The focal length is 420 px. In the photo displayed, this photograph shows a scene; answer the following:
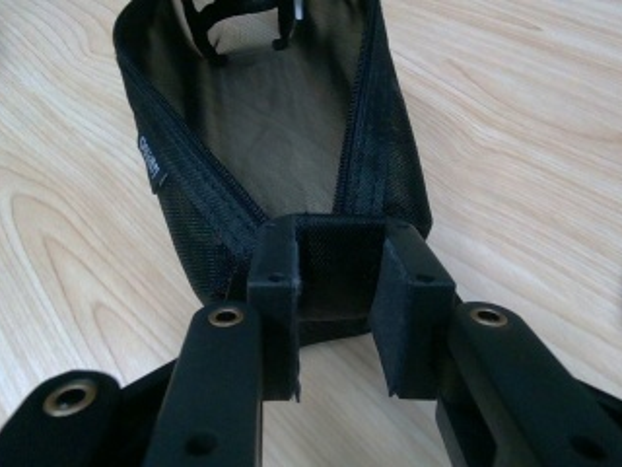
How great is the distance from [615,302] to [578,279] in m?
0.014

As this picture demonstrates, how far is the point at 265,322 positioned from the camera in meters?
0.075

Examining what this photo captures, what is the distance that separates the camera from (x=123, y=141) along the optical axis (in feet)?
0.747

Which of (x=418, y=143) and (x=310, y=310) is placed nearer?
(x=310, y=310)

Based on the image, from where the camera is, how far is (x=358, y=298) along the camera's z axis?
0.096 m

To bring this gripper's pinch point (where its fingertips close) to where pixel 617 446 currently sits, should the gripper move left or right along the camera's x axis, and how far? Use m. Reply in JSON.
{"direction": "right", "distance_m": 0.030}

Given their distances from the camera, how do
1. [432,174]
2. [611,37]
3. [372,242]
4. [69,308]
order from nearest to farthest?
[372,242]
[69,308]
[432,174]
[611,37]

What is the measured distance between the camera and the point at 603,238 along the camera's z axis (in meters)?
0.176

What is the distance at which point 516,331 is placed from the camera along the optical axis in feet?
0.227

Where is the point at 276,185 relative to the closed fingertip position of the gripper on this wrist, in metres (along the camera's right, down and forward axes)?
(-0.019, -0.029, 0.085)

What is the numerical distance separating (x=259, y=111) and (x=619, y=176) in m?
0.172

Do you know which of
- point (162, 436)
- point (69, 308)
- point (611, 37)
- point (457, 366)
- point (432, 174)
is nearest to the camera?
point (162, 436)

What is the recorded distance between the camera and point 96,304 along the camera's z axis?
6.82 inches

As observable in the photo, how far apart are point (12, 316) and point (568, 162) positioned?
25.6cm

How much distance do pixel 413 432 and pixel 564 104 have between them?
0.181 meters

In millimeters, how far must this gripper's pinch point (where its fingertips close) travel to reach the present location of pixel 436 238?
84

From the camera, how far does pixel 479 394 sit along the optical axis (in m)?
0.061

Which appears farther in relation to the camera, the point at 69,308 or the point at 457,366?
the point at 69,308

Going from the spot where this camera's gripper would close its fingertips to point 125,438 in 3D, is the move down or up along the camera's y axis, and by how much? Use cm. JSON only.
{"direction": "down", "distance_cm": 2.4}

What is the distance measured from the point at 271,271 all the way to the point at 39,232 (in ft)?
0.563

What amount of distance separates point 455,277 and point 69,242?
0.172 m

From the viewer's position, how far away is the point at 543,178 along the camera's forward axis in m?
0.195

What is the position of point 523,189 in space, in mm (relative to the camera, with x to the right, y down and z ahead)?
(95, -20, 192)

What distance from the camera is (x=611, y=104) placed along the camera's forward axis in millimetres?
218

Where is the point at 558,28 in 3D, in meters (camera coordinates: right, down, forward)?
(0.147, -0.122, 0.257)

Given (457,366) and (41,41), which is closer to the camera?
(457,366)

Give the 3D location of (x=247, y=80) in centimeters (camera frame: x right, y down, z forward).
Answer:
(-3.6, -8.7, 24.0)
